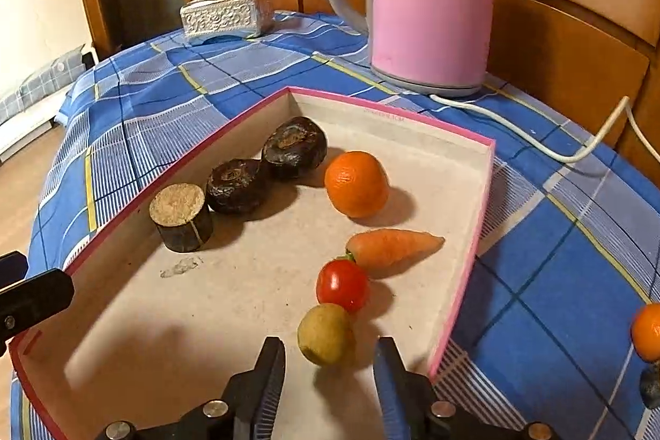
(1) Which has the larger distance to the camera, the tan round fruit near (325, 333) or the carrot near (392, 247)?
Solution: carrot
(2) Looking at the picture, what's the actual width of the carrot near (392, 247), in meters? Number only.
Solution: 0.019
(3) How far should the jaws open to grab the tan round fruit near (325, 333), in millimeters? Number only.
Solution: 23
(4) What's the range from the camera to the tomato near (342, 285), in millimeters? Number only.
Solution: 143
